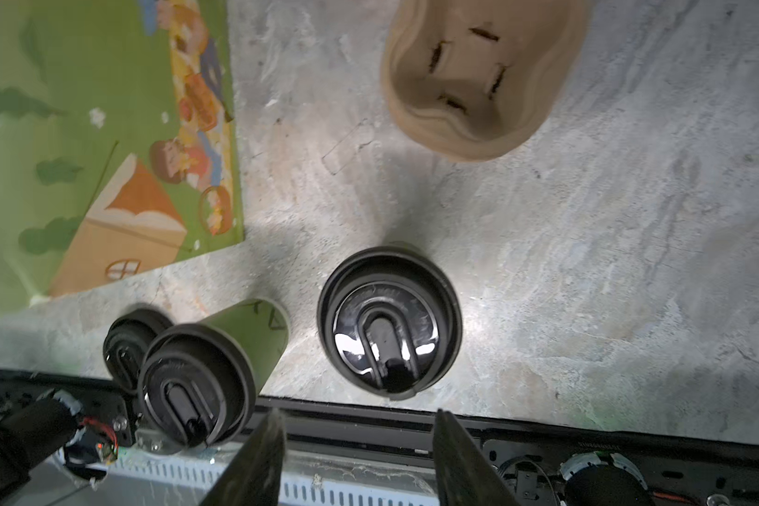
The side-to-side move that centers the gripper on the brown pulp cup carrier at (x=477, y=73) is 8.6 cm to the right.
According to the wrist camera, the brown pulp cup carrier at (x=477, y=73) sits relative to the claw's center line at 9.4 cm up.
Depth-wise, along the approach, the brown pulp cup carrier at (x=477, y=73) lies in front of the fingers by 19.0 cm.
